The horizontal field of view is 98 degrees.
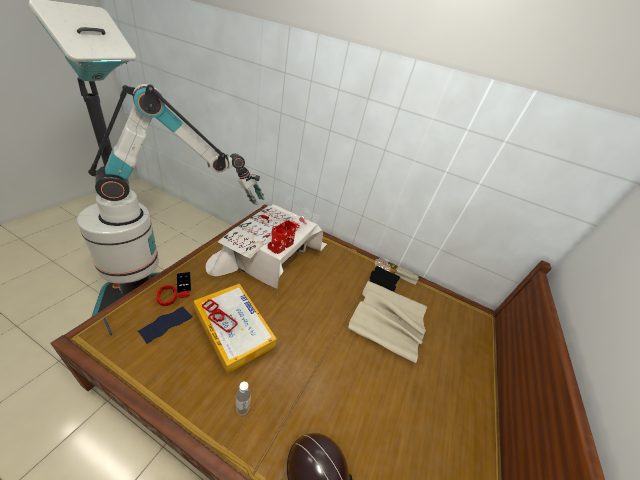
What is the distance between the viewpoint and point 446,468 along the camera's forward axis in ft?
3.842

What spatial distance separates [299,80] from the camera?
71.13 inches

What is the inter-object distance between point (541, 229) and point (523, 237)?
0.096 metres

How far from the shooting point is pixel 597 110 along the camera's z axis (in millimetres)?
1266

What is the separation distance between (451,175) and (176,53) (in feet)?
7.218

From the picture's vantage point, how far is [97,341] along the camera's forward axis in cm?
129.7

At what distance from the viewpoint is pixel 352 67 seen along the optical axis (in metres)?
1.631

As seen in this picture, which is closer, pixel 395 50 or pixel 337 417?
pixel 337 417

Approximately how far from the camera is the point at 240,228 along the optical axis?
66.75 inches

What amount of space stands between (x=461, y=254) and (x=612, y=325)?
2.755 feet

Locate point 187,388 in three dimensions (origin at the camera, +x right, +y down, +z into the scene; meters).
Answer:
(-0.579, 0.649, 1.217)

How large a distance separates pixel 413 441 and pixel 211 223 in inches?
94.61

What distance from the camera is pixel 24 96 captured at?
2069mm

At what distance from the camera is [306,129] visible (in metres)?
1.951

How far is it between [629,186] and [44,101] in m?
3.830

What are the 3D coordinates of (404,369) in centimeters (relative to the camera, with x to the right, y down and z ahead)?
(45.1, 69.2, 148.8)

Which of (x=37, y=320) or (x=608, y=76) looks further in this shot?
(x=37, y=320)

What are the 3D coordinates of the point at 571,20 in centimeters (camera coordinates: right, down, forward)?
(106.2, -92.7, 117.6)

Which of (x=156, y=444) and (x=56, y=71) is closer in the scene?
(x=156, y=444)

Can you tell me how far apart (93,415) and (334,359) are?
4.128 feet

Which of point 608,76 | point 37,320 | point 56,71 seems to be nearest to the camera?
point 608,76

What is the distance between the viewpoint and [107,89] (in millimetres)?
2521

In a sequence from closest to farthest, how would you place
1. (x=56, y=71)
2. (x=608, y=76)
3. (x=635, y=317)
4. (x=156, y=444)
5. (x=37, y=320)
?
(x=635, y=317) < (x=608, y=76) < (x=156, y=444) < (x=37, y=320) < (x=56, y=71)
